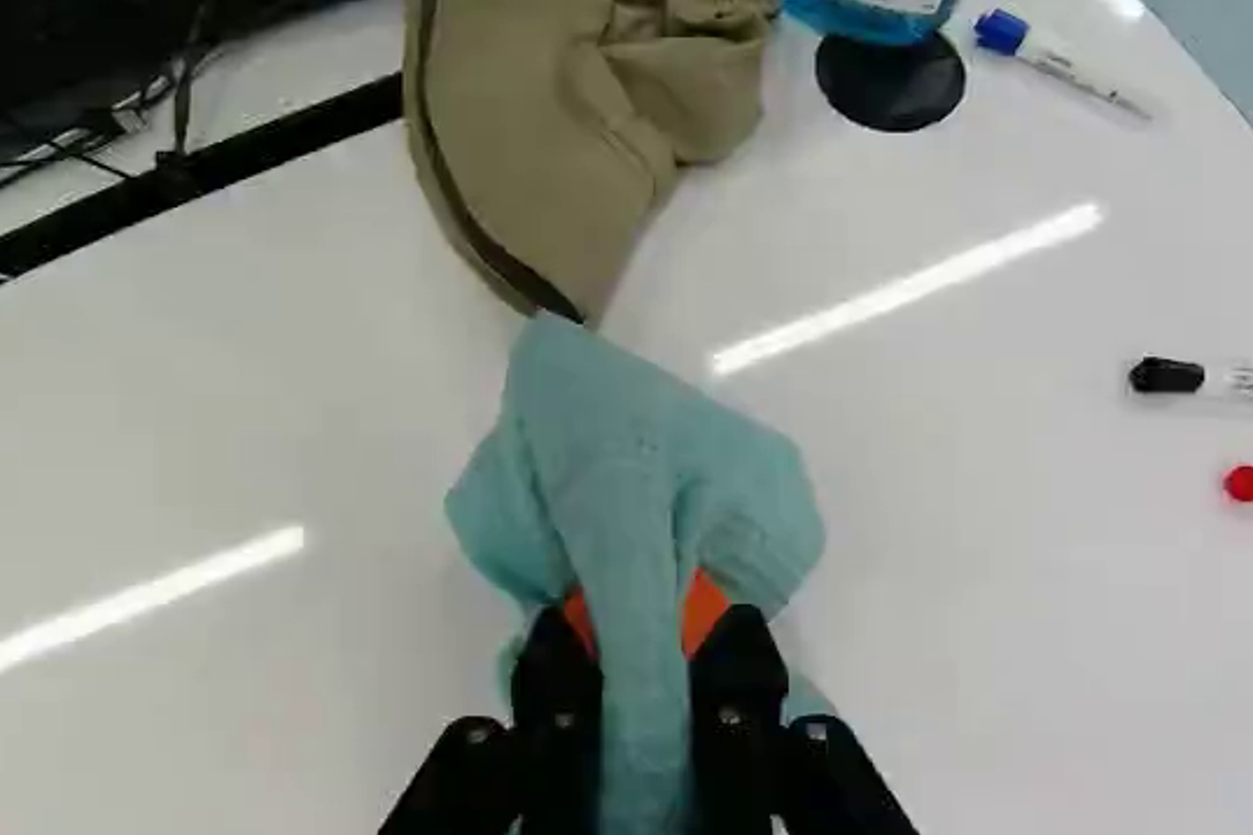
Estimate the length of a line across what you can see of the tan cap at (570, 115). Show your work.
Actual span ≈ 20.2 cm
Edge pixels: (407, 115), (757, 115)
Span in pixels = 757 - 407 = 350 px
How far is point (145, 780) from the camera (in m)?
0.250
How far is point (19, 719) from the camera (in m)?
0.256
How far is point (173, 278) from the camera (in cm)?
30.8
